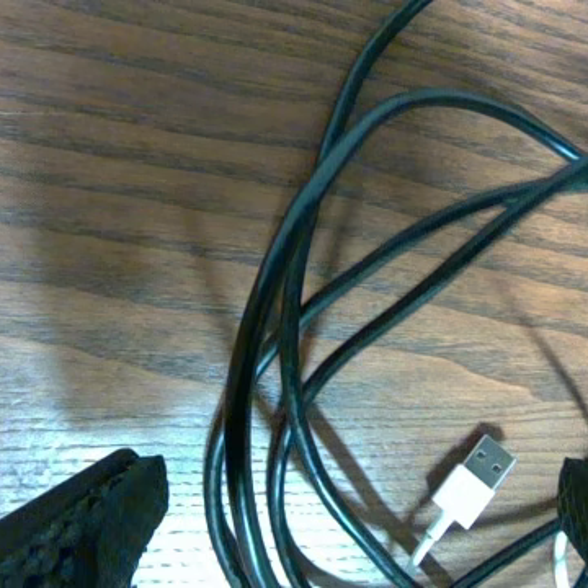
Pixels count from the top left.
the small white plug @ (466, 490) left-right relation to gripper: right
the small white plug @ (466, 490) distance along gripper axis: 5 cm
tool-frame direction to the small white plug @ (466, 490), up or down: down
